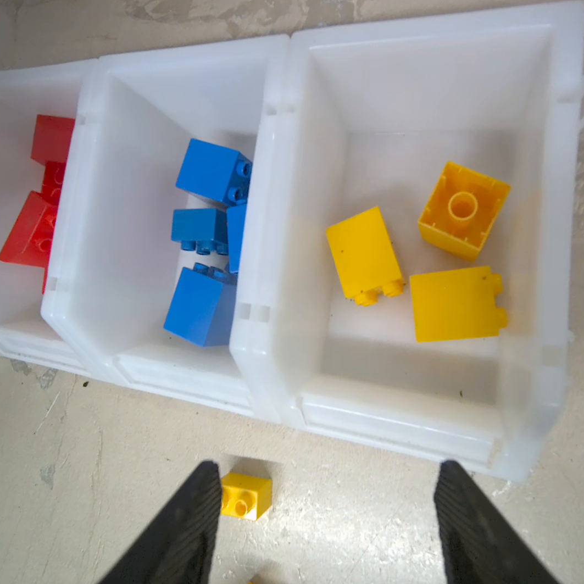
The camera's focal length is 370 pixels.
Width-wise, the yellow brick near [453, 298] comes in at 4 cm.
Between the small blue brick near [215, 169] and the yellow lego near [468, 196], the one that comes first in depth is the yellow lego.
